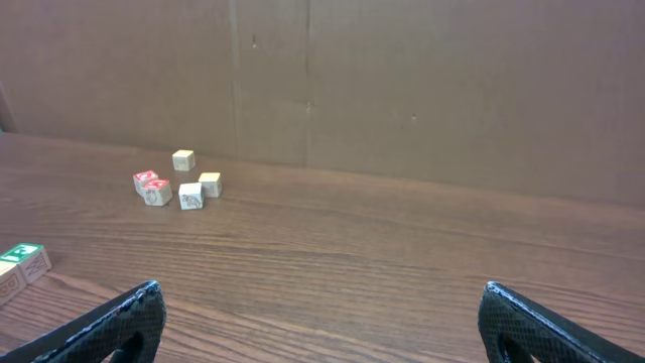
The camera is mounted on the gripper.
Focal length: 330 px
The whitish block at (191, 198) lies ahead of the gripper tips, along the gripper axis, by 36 cm.
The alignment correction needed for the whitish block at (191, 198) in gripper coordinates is 19 cm left and 15 cm down.
